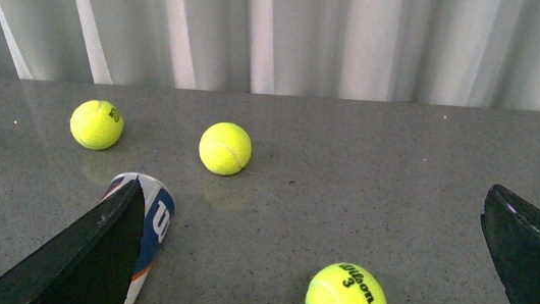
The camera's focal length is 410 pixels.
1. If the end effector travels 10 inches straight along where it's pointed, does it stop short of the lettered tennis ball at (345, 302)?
no
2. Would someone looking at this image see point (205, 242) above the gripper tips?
No.
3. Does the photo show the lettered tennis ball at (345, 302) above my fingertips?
No.
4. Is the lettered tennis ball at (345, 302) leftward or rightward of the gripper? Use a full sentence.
The side of the gripper that the lettered tennis ball at (345, 302) is on is the right.
